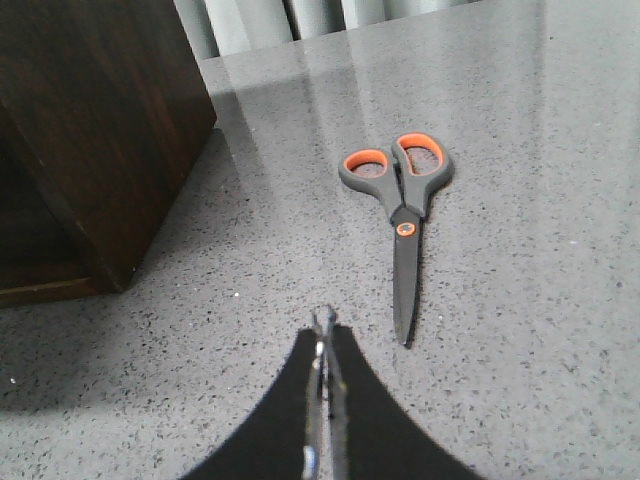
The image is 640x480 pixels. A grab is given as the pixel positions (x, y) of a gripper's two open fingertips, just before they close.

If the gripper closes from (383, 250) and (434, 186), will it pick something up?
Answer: No

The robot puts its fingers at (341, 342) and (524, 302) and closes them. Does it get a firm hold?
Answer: No

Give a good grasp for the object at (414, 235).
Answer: [[361, 206], [471, 169]]

